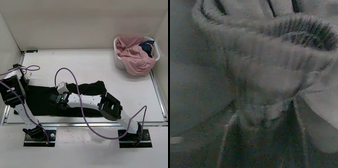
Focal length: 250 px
### Find the depth of the surface at (310, 32). Give it in centimetres. Round it. Digits only.
13

### Find the depth of the surface at (244, 150). Give it in centimetres. Round it. Digits only.
14

### Find the depth of the surface at (235, 83). Give it in centimetres. Round it. Digits only.
12

### Find the depth of the surface at (196, 35). Give it in centimetres. Round it. Digits only.
16

### Find the depth of the surface at (187, 73). Give it in centimetres. Round it. Digits only.
16

### Find the depth of the surface at (289, 36). Give it in centimetres. Round it. Digits only.
13

### What is the direct line distance between the surface at (235, 83) and the surface at (196, 35) (centimetres)? Round it. Digits only.
6

